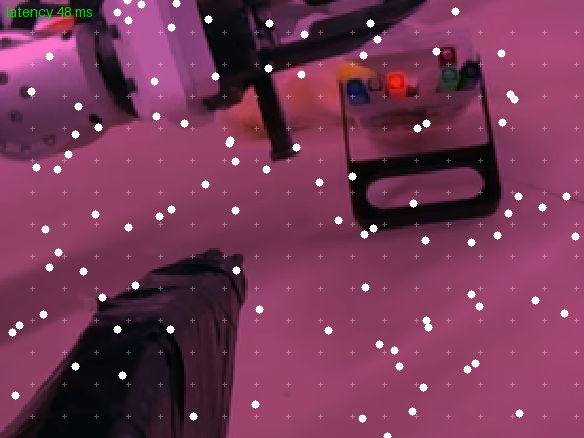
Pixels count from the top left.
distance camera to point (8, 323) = 399 millimetres
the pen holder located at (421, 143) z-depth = 414 millimetres
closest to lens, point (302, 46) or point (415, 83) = Point (302, 46)
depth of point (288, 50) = 345 millimetres
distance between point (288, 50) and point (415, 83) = 85 millimetres
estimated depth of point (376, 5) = 357 millimetres
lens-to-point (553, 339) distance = 306 millimetres
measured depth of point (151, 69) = 330 millimetres
